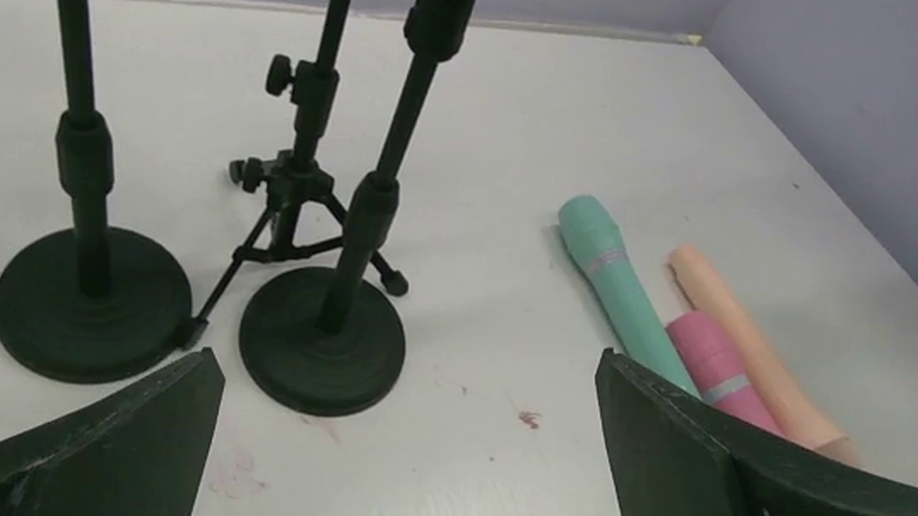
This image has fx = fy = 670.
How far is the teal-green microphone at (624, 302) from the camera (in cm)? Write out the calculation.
Real span ~ 3.5 cm
Edge pixels: (607, 313), (645, 291)
Span in pixels = sqrt((645 - 607)**2 + (313 - 291)**2) = 44 px
Depth = focal length * real span / span in pixels = 670 * 3.5 / 44 = 53.3 cm
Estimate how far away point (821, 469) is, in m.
0.08
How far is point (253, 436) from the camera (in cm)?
39.5
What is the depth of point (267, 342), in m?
0.42
